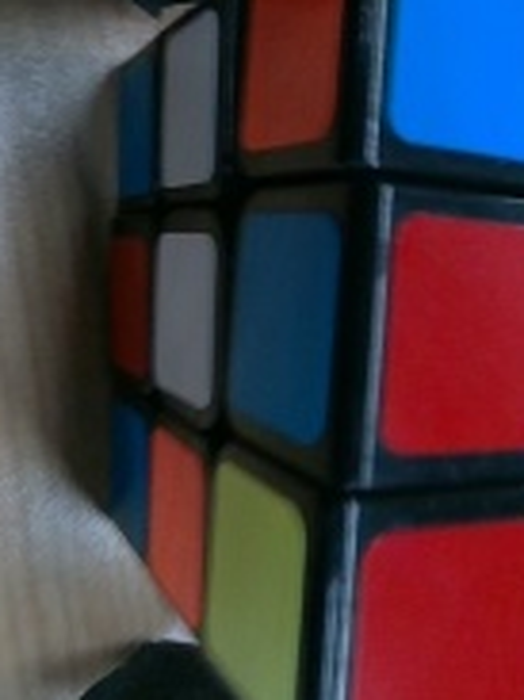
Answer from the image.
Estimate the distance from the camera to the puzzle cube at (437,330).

approximately 1.9 in

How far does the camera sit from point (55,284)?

approximately 3.9 in

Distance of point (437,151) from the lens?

approximately 1.8 in

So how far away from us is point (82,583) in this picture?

approximately 4.1 in

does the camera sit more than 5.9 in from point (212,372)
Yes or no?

no

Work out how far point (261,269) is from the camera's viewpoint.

approximately 2.2 in

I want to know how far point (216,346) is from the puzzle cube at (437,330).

approximately 0.8 in

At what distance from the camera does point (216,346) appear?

approximately 2.4 in

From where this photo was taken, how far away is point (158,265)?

approximately 2.9 in

